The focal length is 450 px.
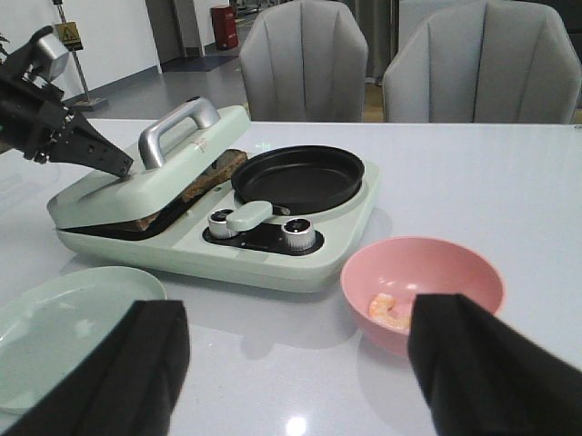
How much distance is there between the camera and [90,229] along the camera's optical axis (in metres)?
0.517

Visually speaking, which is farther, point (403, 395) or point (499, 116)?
point (499, 116)

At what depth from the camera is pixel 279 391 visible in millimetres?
370

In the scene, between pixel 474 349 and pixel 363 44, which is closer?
pixel 474 349

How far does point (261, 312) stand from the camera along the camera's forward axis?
17.78 inches

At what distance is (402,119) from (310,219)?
87.2 cm

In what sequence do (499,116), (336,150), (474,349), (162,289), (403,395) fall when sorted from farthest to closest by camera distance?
(499,116)
(336,150)
(162,289)
(403,395)
(474,349)

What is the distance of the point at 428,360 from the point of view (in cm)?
9.3

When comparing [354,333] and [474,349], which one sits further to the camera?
[354,333]

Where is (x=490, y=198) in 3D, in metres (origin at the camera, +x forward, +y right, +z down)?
(0.605, 0.271, -0.012)

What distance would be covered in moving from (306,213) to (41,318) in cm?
30.0

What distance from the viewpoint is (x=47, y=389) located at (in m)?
0.388

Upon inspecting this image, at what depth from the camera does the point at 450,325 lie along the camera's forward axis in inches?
3.58

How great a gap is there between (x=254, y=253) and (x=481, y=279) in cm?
20.8

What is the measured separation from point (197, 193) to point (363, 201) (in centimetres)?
20.7

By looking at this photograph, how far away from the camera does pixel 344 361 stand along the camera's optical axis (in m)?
0.388

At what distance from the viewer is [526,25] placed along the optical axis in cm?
114.5

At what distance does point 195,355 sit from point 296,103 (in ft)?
5.048

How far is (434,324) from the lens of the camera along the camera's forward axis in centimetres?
9.2

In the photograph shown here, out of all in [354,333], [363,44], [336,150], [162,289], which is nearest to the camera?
[354,333]

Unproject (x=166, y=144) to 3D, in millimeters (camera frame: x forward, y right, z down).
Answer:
(530, -144, -74)

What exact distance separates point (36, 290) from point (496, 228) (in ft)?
1.731

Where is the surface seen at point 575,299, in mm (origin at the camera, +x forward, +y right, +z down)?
(425, 270, 86)
